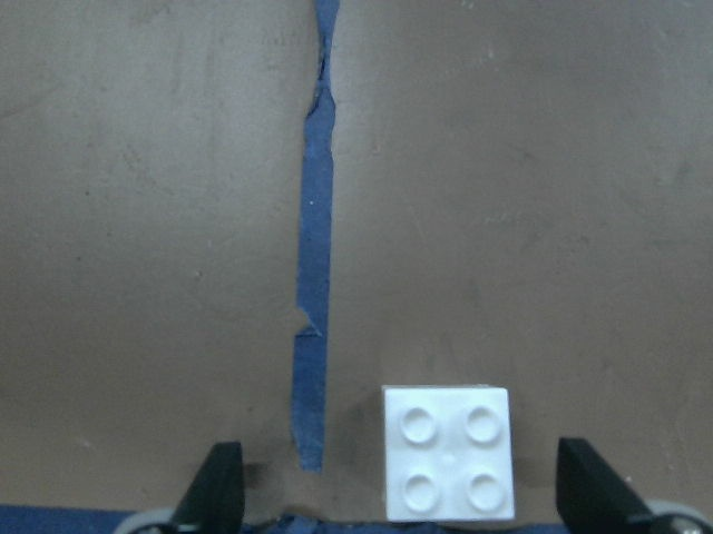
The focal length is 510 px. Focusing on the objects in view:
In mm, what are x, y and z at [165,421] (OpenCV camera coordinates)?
(-58, 47, 152)

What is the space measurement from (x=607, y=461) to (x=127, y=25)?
206 millimetres

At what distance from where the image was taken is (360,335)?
15.5 centimetres

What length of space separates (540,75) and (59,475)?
0.634 feet

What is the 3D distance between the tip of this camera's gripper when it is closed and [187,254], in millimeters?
91

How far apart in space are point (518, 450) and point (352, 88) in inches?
4.86

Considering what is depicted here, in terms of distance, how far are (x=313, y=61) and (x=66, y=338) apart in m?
0.118

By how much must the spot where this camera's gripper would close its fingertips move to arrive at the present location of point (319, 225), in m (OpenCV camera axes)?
(-0.025, -0.072, 0.002)

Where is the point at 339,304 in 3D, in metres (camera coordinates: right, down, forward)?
(-0.007, 0.012, 0.157)

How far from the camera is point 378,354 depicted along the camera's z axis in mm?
154

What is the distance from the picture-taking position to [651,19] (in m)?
0.172

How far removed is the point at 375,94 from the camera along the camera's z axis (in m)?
0.169

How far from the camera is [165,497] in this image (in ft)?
0.486

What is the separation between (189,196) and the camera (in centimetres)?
16.4

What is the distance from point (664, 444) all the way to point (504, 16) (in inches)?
5.66

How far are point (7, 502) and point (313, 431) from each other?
9.2 cm

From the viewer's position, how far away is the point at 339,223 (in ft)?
0.529

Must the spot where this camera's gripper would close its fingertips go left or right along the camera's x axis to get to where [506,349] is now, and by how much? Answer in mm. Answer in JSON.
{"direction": "right", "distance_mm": 32}

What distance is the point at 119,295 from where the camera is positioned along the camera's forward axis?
0.520 ft

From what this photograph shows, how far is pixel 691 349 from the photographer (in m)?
0.153

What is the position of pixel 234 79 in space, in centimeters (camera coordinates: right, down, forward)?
(-4.3, -6.1, 17.0)
